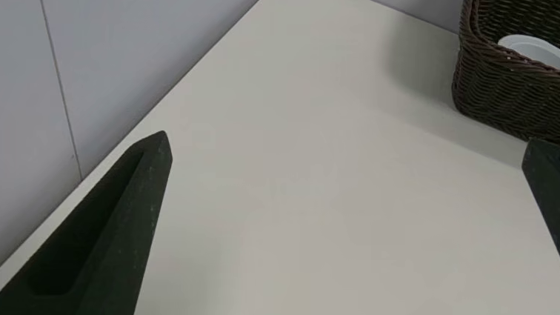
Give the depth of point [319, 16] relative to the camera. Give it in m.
0.582 m
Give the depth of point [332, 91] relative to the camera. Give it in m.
0.490 m
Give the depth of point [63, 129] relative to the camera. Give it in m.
0.340 m
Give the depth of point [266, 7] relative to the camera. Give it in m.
0.575 m
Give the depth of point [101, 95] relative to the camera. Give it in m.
0.367 m
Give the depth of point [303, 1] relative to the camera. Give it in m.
0.601 m
